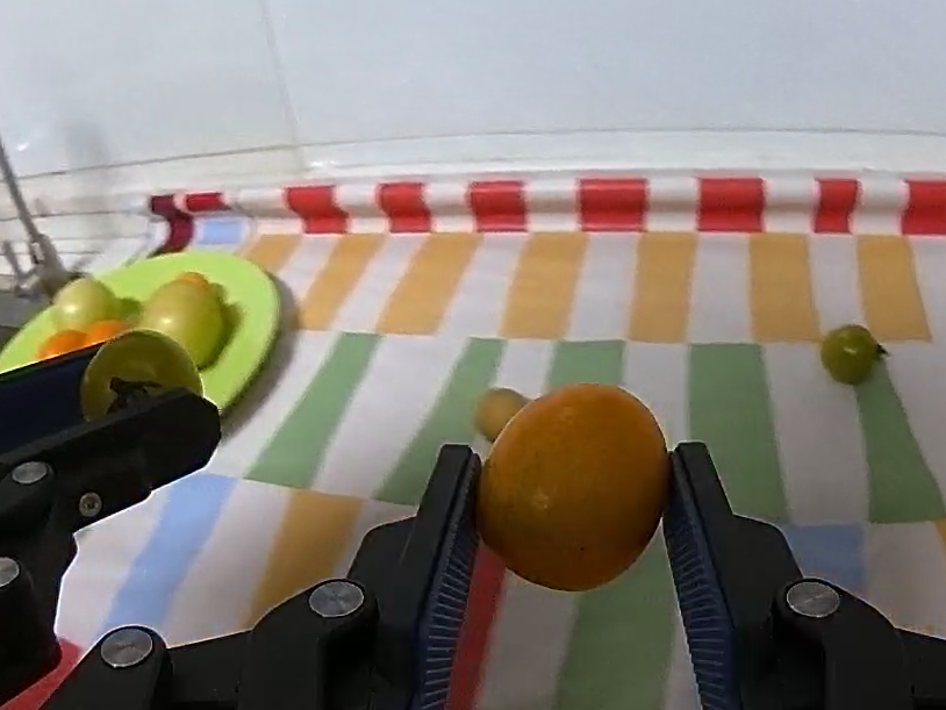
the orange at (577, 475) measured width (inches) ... 1
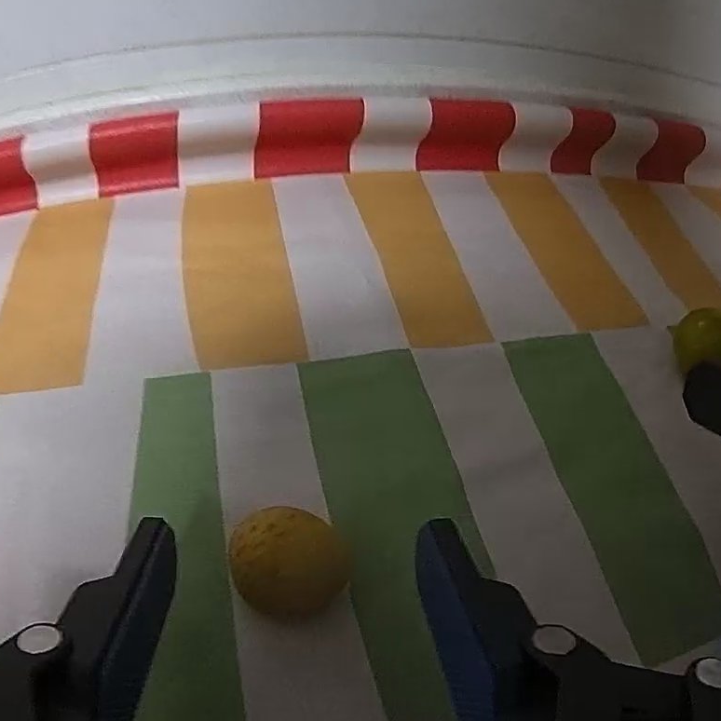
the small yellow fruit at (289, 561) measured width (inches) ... 1
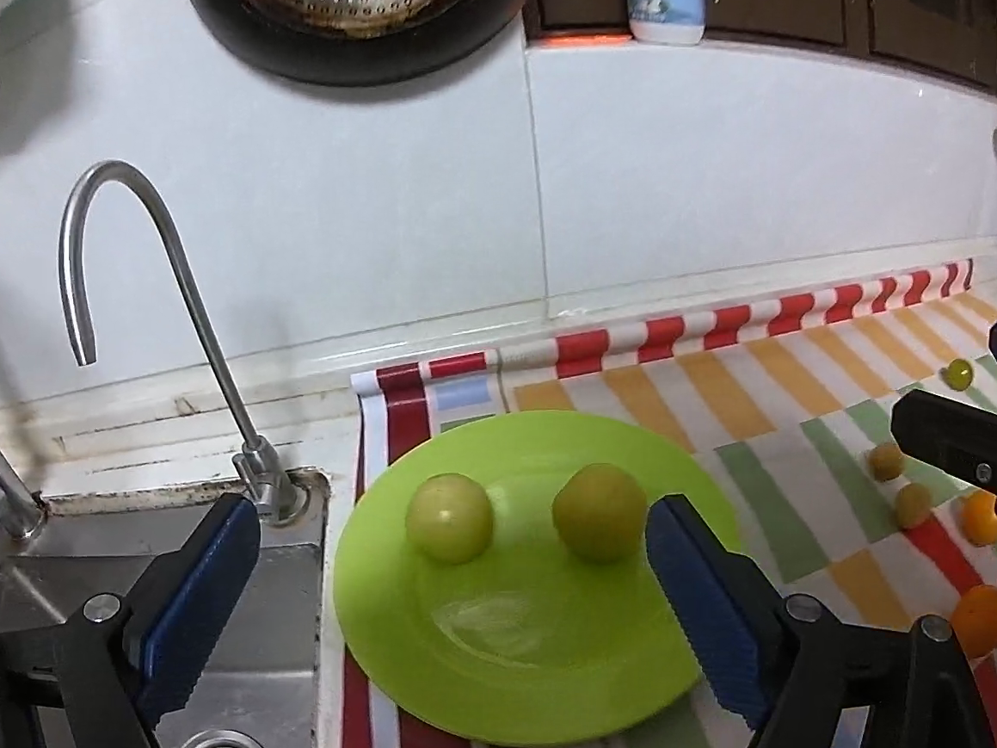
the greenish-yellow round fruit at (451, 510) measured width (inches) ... 2
